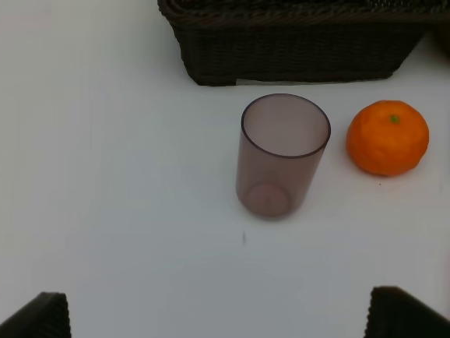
1. How wide is the cup, so I know how far to open the claw in cm? Number only.
6.3
2. Length of the cup in cm? Number only.
10.9
3. Which has more distance from the camera: the cup or the dark brown basket seen at (265,40)?
dark brown basket
